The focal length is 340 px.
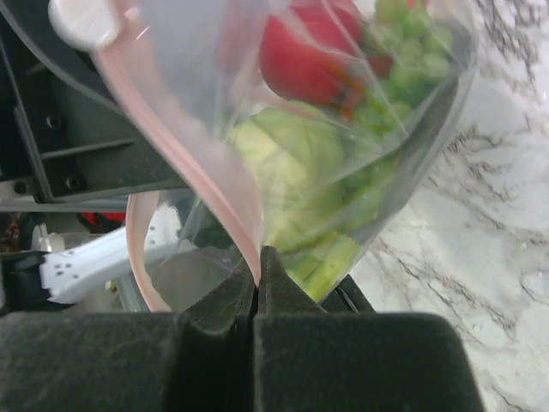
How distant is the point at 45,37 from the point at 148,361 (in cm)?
17.4

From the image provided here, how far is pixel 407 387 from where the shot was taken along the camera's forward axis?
0.097 feet

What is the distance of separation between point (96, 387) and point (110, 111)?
0.496 ft

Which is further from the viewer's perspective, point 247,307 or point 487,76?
point 487,76

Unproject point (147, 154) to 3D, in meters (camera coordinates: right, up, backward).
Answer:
(-0.059, 0.024, -0.153)

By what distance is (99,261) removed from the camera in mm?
432

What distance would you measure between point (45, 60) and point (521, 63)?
1.263ft

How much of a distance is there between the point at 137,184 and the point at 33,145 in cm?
5.4

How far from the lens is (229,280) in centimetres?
10.2

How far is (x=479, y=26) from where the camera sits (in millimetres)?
344

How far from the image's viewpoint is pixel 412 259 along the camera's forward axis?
387 mm

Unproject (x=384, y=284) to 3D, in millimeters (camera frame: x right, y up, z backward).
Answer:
(131, -93, -408)

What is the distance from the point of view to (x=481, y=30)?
0.342m

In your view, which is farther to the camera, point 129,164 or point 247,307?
point 129,164

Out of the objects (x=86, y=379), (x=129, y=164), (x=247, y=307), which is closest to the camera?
(x=86, y=379)

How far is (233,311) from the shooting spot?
0.256ft

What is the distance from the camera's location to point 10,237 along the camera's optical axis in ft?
6.786
